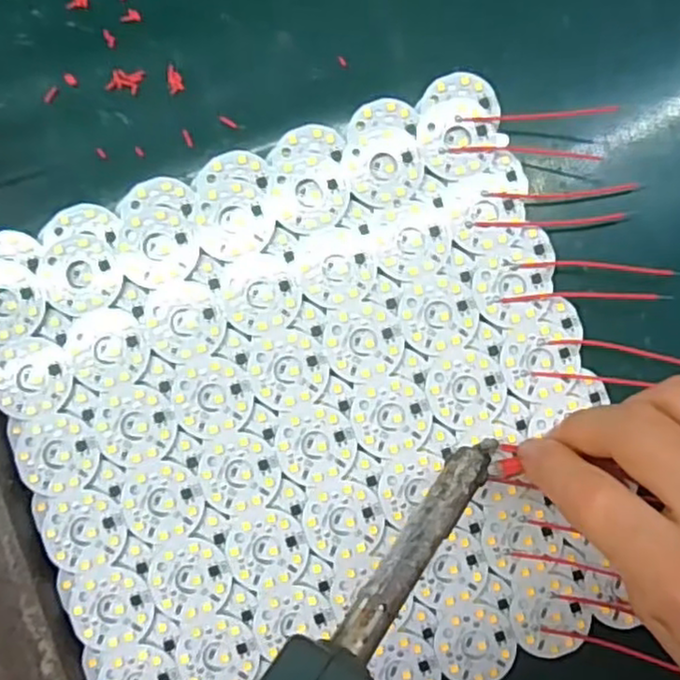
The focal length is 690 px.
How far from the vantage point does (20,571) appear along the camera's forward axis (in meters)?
0.264

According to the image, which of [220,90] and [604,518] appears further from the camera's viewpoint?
[220,90]

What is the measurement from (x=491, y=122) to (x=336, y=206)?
70 mm

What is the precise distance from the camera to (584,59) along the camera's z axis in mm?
272

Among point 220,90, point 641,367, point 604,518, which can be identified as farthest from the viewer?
point 220,90

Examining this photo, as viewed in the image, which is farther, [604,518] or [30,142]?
[30,142]

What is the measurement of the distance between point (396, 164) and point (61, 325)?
144 mm

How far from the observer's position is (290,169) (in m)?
0.278

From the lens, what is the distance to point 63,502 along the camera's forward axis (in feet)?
0.896

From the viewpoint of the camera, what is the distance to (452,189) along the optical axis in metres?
0.271

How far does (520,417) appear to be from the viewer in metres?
0.261

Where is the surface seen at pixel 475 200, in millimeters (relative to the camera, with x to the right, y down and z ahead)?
(55, -54, 270)

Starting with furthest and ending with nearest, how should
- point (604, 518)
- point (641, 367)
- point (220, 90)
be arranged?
point (220, 90), point (641, 367), point (604, 518)

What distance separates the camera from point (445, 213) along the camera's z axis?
0.887 ft

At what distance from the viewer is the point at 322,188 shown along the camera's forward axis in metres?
0.276

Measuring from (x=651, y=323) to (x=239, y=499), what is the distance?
176 mm

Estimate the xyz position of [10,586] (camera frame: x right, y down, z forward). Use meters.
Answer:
(-0.117, 0.091, 0.263)

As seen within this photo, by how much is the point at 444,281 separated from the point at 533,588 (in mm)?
124

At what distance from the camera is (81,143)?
29.1 cm

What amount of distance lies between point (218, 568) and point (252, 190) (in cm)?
14.6

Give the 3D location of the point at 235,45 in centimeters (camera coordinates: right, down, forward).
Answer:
(-3.9, -11.6, 28.8)

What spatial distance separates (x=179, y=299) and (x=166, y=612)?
11.9 centimetres
